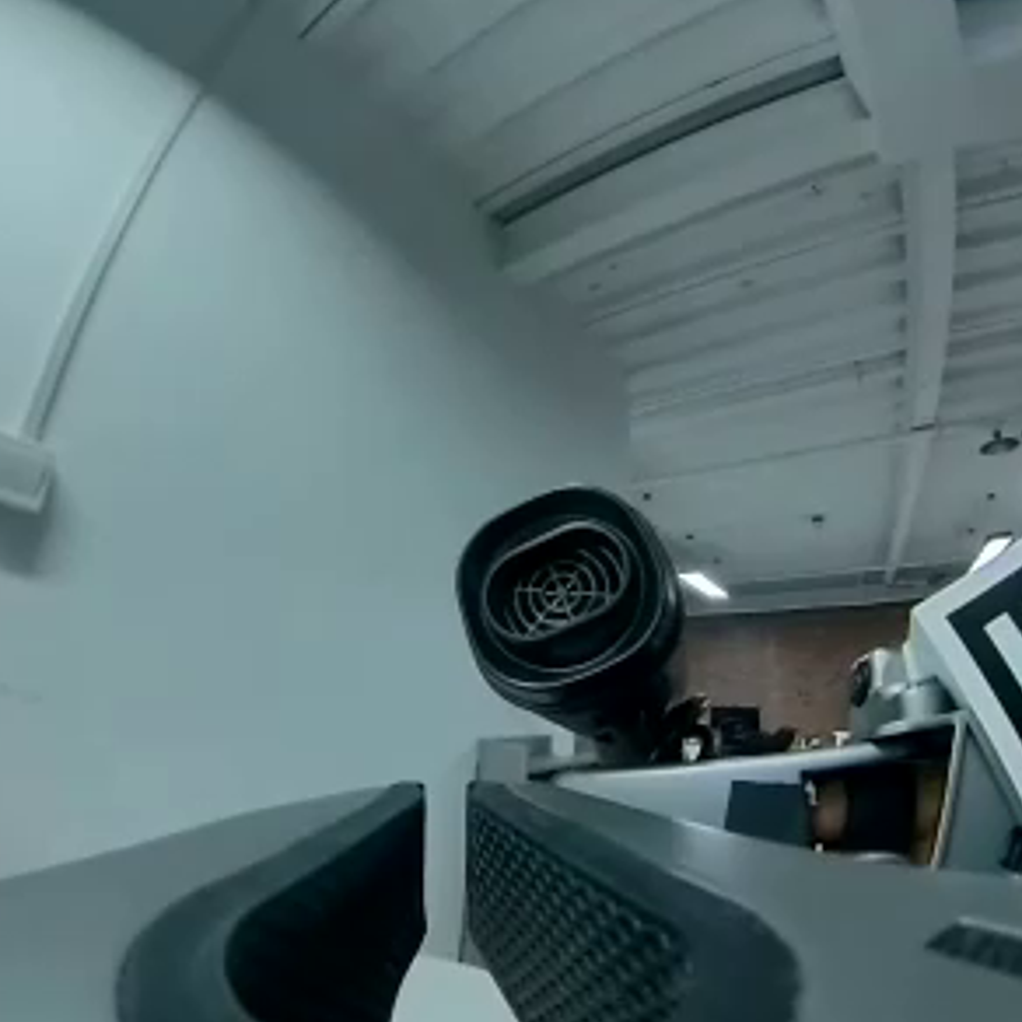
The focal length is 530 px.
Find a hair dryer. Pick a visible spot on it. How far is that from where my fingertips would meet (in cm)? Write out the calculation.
Where the fingertips would meet: pixel (487, 764), depth ≈ 11.0 cm
Hair dryer: pixel (561, 600), depth ≈ 16.3 cm
Forward = object depth − fingertip depth = 16.3 − 11.0 = 5.3 cm
Right of the fingertips ≈ 2.7 cm
Down from the fingertips ≈ -2.9 cm
Straight-line distance = √(forward² + right² + down²) = √(5.3² + 2.7² + (-2.9)²) = 6.6 cm
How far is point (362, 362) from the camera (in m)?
1.08
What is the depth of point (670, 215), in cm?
127.3
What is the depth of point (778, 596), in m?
5.19
